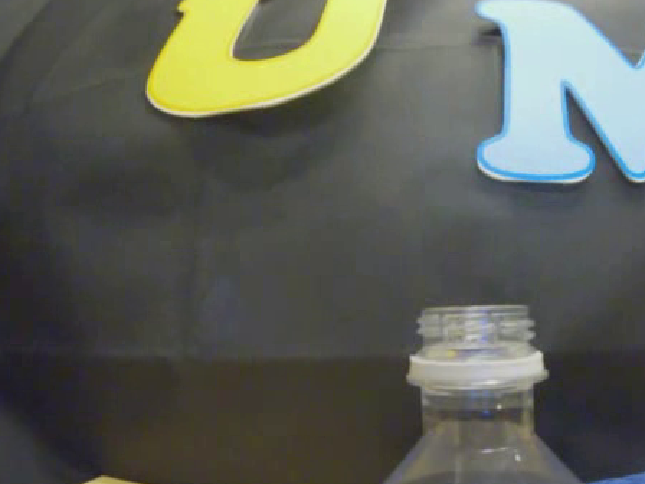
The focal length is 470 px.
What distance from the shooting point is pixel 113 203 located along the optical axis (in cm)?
53.3

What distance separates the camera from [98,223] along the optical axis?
0.532 meters

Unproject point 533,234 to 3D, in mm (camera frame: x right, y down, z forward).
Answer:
(198, -14, 407)

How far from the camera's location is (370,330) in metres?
0.423

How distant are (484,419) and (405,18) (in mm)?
566

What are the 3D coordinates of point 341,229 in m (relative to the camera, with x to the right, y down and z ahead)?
(0.018, -0.014, 0.454)

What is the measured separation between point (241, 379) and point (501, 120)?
402 mm

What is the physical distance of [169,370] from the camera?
0.471 meters

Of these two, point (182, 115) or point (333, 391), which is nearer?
point (333, 391)

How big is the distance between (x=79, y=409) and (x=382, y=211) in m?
0.460

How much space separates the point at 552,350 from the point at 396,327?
150mm

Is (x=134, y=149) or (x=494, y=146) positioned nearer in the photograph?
(x=494, y=146)

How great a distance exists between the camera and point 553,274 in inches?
15.42

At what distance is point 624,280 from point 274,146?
1.298ft

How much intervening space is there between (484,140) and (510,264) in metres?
0.150

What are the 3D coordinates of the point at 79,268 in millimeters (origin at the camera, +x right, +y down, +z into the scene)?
(-310, 17, 525)

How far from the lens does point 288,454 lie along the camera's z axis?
0.424 meters

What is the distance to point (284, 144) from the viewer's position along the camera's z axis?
0.495 metres

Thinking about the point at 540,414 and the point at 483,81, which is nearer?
the point at 540,414

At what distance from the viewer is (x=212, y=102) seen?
53.2cm

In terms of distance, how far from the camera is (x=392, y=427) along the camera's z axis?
402mm
